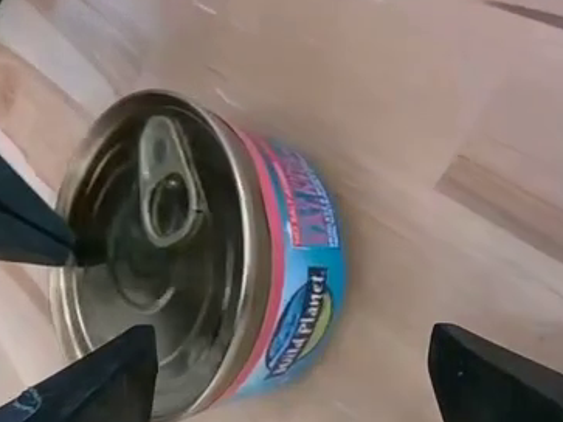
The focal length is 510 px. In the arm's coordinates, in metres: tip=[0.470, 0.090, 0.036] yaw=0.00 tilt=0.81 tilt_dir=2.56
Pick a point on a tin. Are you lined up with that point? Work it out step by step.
Tin: pixel (194, 207)
Where the gripper would land if it went straight down: (383, 337)
Error right in the image ≈ -0.031 m
Error up in the image ≈ 0.034 m
Image right, in the arm's axes = (cos(yaw), sin(yaw)) = (cos(0.00), sin(0.00)) = (1.000, 0.000)
Image up, in the arm's axes = (-sin(yaw), cos(yaw)) = (0.000, 1.000)
Move = error right * image right + error up * image up = -0.031 * (1.000, 0.000) + 0.034 * (0.000, 1.000) = (-0.031, 0.034) m
New position = tip + move = (0.470, 0.090) + (-0.031, 0.034) = (0.439, 0.124) m
Distance to move = sqrt((-0.031)^2 + 0.034^2) = 0.046 m
Lined up (within 0.02 m)? 0.046 >= 0.02, so no
